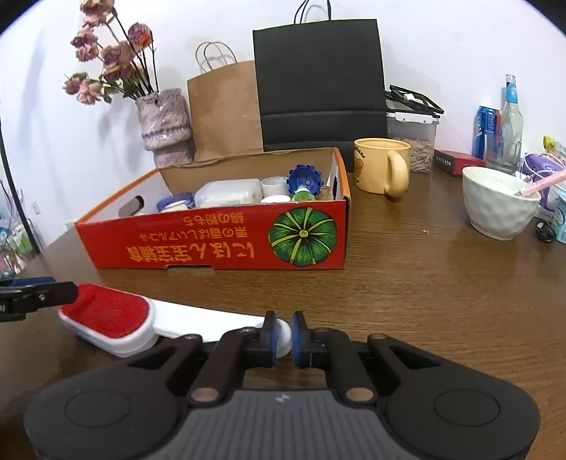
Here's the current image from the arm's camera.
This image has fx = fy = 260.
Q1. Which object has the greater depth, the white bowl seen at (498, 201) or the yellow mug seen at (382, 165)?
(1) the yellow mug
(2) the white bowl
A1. (1)

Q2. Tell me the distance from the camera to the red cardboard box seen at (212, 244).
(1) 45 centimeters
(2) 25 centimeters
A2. (2)

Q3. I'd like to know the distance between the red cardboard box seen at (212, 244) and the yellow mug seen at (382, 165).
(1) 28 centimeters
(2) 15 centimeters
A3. (1)

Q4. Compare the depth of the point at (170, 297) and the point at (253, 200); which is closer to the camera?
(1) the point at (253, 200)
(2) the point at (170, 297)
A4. (2)

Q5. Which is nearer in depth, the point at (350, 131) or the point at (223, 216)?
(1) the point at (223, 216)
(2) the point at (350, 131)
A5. (1)

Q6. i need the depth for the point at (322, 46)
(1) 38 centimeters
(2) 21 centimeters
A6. (1)

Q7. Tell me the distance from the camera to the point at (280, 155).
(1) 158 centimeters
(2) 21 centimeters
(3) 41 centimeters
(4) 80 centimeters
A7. (3)

